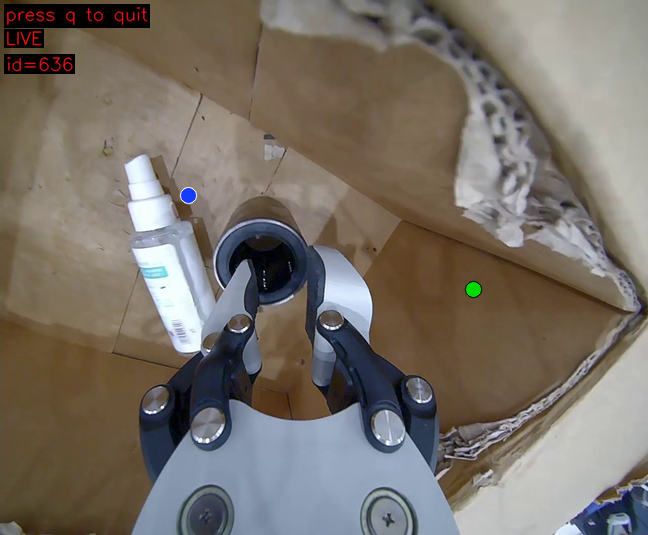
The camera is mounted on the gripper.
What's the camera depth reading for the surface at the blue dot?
17.3 cm
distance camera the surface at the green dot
13.2 cm
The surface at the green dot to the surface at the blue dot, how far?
19.3 cm
